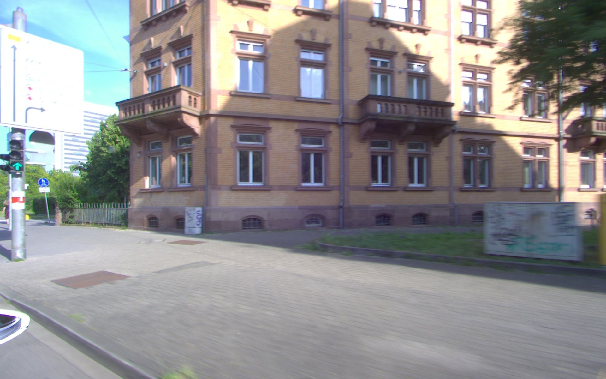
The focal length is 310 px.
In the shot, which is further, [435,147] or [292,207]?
[435,147]

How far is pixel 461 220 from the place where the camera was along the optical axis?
1550 cm

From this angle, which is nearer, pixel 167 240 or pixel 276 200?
pixel 167 240

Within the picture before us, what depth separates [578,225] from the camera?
5.48 meters

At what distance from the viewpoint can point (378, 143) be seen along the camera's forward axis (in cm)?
1667

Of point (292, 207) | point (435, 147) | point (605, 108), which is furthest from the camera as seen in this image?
point (435, 147)

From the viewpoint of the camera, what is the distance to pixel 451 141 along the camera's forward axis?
15.3 meters

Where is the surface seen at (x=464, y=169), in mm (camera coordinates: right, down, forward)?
(8158, -1265, 15736)

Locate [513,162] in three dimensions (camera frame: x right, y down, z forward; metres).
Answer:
(11.26, -1.71, 16.59)

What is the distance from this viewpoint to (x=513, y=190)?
16.6 meters

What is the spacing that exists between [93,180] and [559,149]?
4734 centimetres

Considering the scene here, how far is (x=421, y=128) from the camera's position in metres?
14.8

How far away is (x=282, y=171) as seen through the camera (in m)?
13.2

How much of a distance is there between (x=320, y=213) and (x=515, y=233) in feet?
27.1

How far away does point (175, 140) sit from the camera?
13.6m

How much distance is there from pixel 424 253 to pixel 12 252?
11.5 m

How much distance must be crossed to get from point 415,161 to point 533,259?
9.70m

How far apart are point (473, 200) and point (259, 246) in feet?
40.2

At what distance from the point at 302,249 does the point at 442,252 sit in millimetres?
3397

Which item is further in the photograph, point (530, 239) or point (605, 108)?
point (605, 108)

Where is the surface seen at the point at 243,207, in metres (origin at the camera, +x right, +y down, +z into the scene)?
(-2.44, 0.47, 12.65)

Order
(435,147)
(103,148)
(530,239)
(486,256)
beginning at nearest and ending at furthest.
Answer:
(530,239) < (486,256) < (435,147) < (103,148)

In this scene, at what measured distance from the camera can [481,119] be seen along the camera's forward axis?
1604 centimetres
